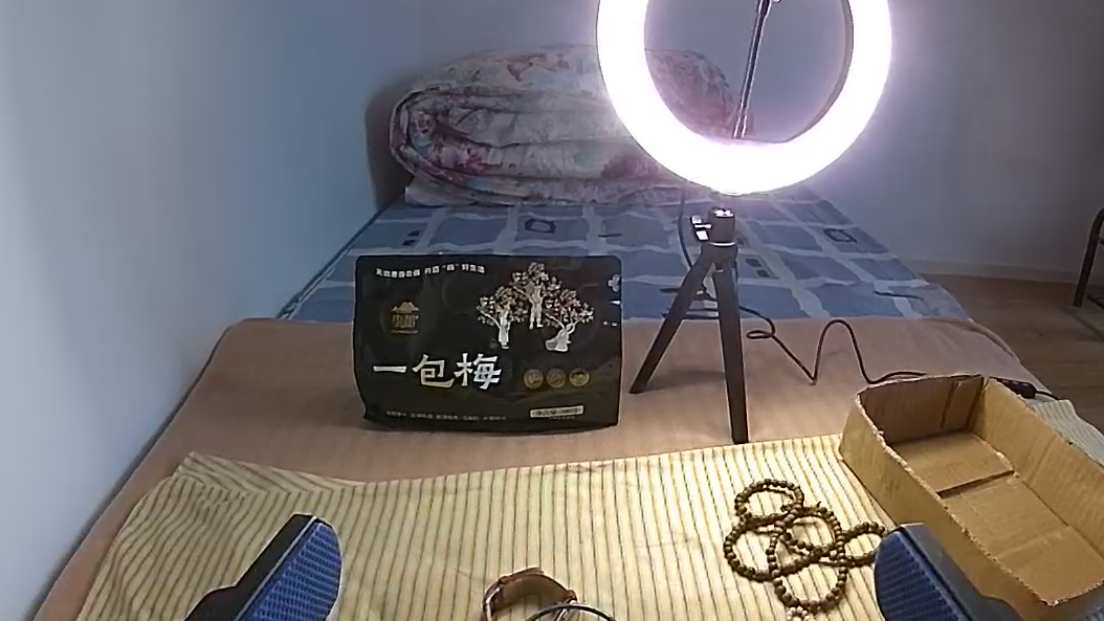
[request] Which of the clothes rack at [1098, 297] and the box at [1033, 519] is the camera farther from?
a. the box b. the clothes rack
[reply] b.
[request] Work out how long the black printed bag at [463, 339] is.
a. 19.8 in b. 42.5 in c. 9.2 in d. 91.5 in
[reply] c.
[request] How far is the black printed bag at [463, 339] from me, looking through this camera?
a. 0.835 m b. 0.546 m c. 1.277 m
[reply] b.
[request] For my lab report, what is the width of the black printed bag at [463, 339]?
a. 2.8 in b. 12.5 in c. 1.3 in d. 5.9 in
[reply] d.
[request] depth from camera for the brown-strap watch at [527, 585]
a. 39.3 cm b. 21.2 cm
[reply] a.
